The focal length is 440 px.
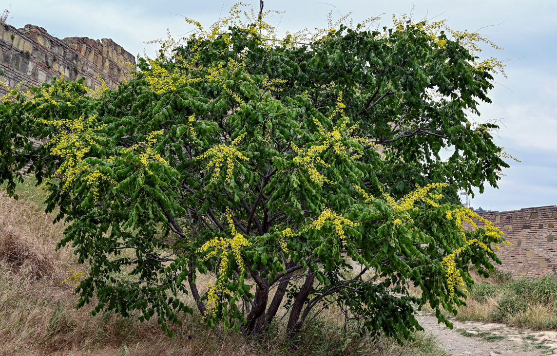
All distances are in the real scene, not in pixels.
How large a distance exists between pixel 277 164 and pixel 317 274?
0.96 meters

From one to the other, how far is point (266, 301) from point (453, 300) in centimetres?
238

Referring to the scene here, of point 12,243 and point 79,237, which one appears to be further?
point 12,243

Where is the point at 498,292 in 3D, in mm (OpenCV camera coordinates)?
(5361, 2793, 10700)

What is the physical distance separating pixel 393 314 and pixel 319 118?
2.35 meters

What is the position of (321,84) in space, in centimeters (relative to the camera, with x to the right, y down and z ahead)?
(48, -104, 485)

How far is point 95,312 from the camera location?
4.25 meters

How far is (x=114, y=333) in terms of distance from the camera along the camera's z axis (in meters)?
4.77

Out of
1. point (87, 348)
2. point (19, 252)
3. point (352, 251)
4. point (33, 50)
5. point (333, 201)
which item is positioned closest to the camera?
point (352, 251)

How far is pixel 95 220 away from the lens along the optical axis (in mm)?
4304

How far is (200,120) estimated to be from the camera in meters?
3.65

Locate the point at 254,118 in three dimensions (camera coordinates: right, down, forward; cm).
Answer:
(-18, -45, 325)

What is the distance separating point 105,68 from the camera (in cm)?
1542

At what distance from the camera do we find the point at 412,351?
234 inches

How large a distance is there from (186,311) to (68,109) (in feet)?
7.59

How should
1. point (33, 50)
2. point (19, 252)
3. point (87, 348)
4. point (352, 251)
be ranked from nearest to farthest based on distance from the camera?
point (352, 251), point (87, 348), point (19, 252), point (33, 50)

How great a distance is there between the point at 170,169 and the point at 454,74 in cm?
319

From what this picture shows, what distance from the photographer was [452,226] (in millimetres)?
3239

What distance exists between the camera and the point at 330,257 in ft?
9.97

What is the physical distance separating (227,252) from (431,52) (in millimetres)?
3039

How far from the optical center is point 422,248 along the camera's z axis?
11.8ft

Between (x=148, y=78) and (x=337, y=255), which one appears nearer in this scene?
(x=337, y=255)

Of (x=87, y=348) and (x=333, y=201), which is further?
(x=87, y=348)
